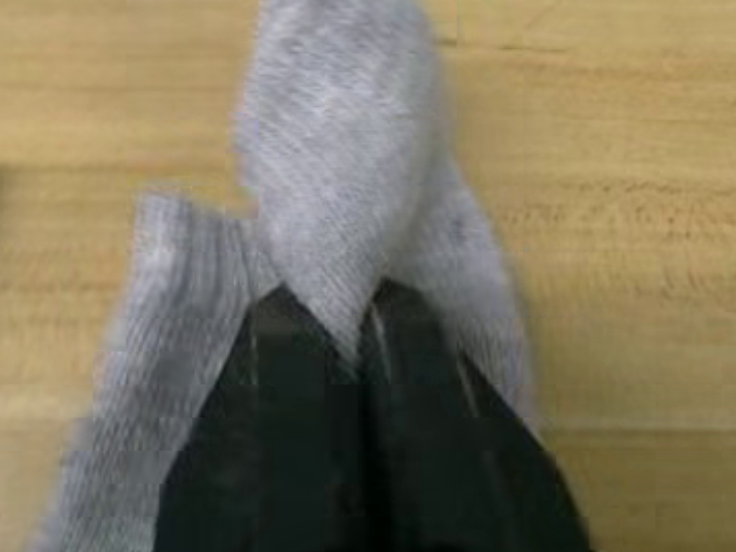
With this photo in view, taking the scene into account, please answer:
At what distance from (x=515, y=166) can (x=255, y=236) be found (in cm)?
4.7

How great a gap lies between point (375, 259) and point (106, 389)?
3.4 cm

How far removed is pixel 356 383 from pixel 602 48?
82mm

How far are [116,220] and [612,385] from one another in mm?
74

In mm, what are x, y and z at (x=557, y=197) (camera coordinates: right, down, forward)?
(28, -12, 125)

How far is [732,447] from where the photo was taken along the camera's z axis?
0.12m

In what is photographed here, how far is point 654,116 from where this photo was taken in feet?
0.43

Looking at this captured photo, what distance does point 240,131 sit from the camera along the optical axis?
10.2cm

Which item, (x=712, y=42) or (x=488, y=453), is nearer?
(x=488, y=453)

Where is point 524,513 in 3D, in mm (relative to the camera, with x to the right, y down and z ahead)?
(12, 19, 68)

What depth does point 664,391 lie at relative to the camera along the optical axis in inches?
4.64

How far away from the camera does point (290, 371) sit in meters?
0.08

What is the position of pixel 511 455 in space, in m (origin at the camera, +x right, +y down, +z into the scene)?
(0.012, 0.015, 0.073)

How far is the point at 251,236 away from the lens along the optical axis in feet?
0.33

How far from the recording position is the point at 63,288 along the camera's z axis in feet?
0.36

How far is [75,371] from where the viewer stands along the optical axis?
107 mm

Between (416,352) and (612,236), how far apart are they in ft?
0.18

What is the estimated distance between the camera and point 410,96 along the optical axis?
101 mm

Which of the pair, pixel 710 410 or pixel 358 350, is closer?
pixel 358 350

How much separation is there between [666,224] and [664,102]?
2.1cm

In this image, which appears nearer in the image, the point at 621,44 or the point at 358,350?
the point at 358,350
